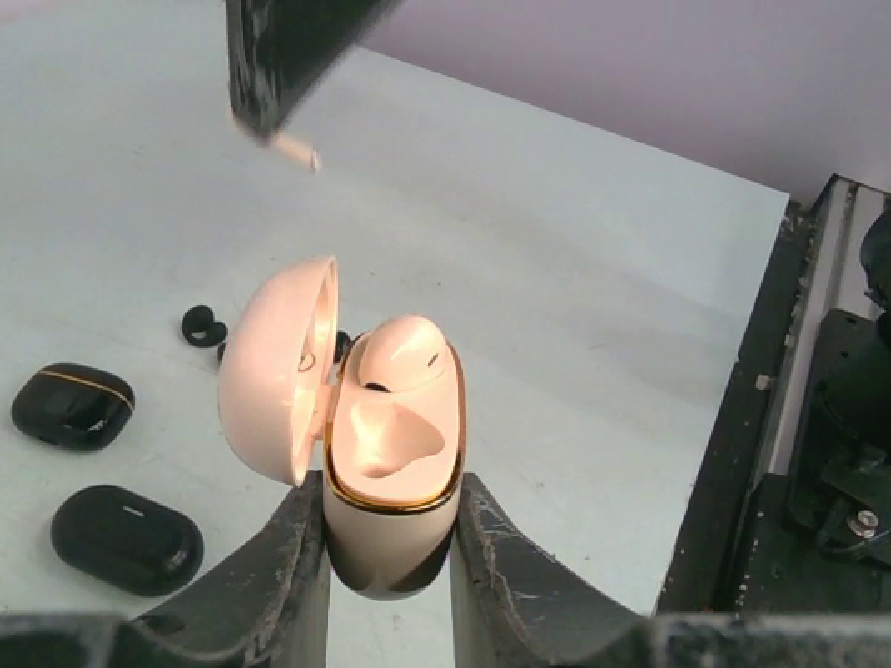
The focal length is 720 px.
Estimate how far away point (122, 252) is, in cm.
45.5
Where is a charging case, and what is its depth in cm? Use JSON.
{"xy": [293, 400], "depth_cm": 10.1}
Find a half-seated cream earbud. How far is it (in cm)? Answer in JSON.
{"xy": [402, 357], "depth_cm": 12.6}
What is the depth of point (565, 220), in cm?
53.3
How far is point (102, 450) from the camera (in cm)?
35.2
